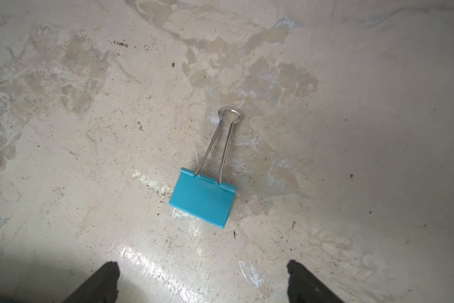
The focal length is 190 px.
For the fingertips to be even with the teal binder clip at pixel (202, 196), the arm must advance 2.8 inches.
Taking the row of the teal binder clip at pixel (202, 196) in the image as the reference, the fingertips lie below it.
